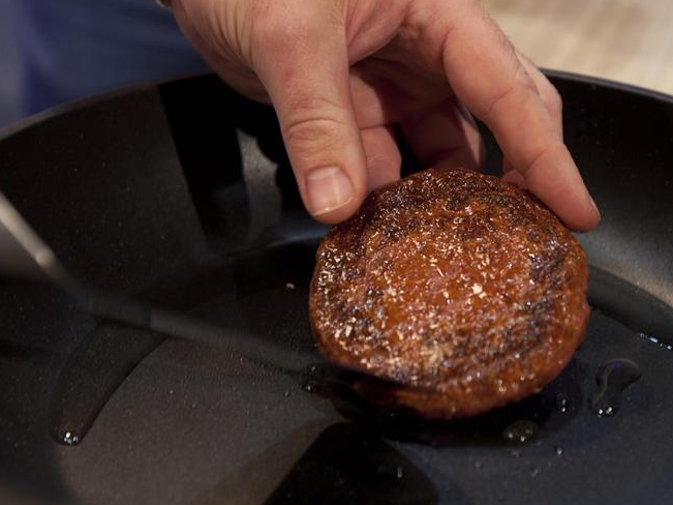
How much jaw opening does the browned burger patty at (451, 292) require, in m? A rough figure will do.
0.08 m
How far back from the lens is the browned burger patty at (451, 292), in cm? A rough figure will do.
36 cm
